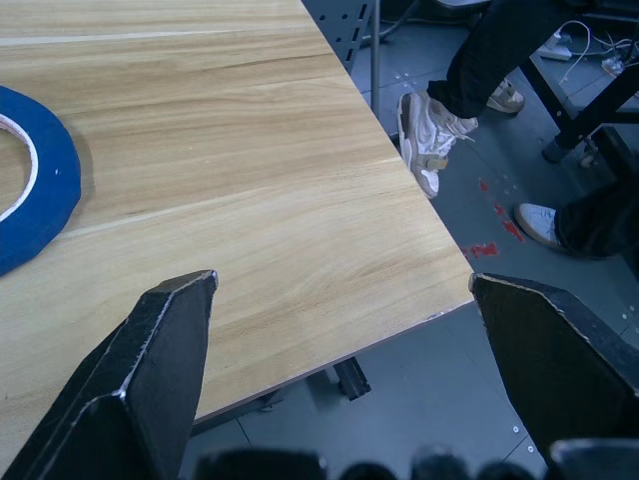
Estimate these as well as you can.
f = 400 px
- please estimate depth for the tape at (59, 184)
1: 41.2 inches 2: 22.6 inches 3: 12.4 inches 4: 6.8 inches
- 4
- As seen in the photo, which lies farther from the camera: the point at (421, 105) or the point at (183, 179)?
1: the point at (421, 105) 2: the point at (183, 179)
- 1
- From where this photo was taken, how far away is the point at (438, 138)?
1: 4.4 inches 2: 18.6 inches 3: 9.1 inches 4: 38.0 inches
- 4
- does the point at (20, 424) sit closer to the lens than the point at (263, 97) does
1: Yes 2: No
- 1
